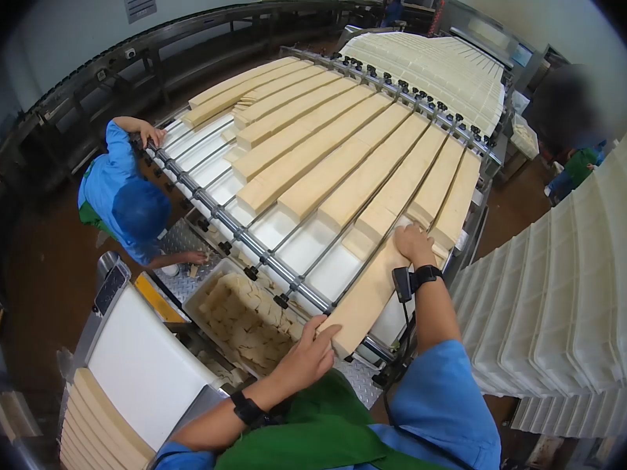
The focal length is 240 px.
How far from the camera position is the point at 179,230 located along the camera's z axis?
1.370 metres

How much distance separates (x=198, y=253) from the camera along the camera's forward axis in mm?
1236

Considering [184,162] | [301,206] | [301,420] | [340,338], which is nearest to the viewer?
[301,420]

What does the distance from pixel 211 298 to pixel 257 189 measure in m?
0.938

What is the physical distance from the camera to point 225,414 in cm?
27.5

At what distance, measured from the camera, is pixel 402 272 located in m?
0.459

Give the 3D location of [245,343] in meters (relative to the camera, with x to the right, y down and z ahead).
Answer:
(-0.368, 0.581, 1.163)

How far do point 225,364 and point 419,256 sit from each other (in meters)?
1.174

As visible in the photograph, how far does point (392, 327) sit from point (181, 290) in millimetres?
1340

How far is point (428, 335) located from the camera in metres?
0.363

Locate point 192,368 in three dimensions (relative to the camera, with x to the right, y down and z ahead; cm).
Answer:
(-29.6, 32.3, 46.7)

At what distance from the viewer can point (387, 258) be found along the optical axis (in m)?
0.539

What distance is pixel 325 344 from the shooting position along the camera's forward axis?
0.369 meters

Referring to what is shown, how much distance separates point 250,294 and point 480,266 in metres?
1.278

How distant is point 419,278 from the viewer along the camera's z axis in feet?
1.419

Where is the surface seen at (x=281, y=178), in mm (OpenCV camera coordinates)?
(-85, -149, 625)

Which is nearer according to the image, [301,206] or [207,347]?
[301,206]

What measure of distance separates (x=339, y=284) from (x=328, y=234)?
13.2 centimetres

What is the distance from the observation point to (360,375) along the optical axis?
1.241 meters

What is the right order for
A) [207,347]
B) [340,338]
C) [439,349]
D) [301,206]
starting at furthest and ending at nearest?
[207,347] > [301,206] > [340,338] > [439,349]

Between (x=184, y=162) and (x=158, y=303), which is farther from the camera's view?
(x=158, y=303)

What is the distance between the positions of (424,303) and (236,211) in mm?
512
